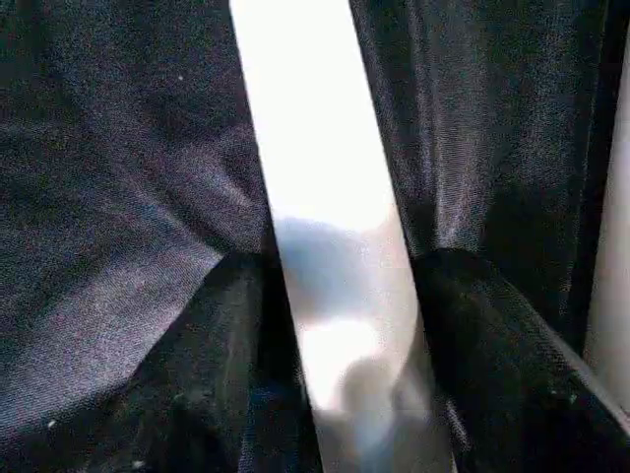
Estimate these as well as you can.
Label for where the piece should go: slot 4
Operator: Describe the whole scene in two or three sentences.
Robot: A long, shiny white or silvery piece runs from the top of the view to the bottom, leaning slightly, with bright glare on its upper part. Behind it is dark, creased fabric, and dark gripper parts show in the lower part of the view. Part of another pale object is visible at the right edge.
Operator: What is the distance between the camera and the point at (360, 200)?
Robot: 9.4 cm.
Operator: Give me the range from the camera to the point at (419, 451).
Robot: 8.5 cm.
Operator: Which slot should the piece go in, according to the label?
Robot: Slot 4
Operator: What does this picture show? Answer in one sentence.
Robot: A close view of a long, smooth, pale strip-like object in front of wrinkled black cloth.
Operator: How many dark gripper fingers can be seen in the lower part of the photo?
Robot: Two
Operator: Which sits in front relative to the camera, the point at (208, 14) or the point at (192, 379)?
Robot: The point at (192, 379).
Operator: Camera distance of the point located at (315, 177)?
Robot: 9.5 cm.
